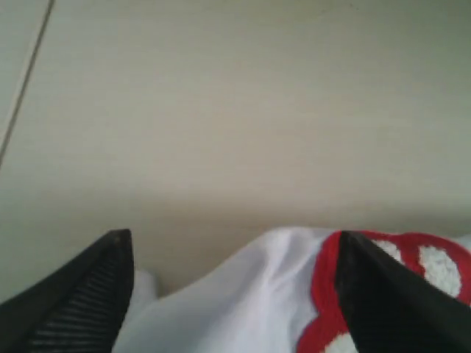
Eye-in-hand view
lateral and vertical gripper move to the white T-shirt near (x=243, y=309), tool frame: 0.3 cm right, then 6.8 cm down.
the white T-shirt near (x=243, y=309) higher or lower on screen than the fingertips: Lower.
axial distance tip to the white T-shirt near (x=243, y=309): 5.0 cm.
